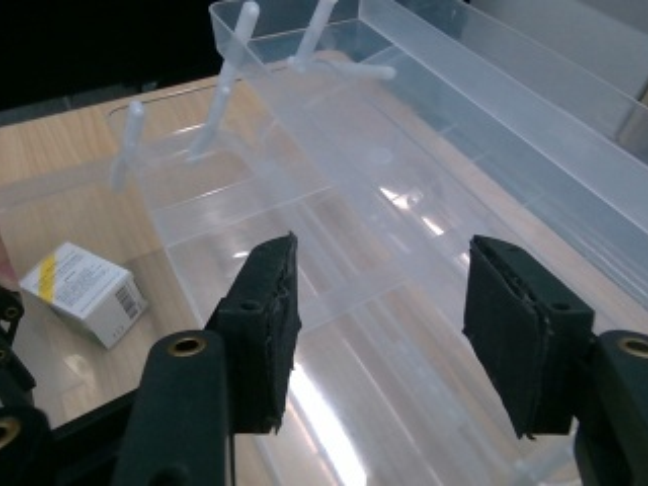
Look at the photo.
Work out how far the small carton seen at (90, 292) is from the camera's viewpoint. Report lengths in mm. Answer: Somewhere near 304 millimetres.
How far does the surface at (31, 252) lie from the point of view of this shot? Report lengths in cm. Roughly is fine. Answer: Somewhere near 39 centimetres.
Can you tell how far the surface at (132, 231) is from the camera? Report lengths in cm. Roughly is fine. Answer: It's about 40 centimetres away.
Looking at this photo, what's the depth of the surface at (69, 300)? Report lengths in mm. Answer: It's roughly 300 millimetres from the lens.
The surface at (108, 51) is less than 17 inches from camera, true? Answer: no
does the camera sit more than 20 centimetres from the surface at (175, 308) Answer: yes
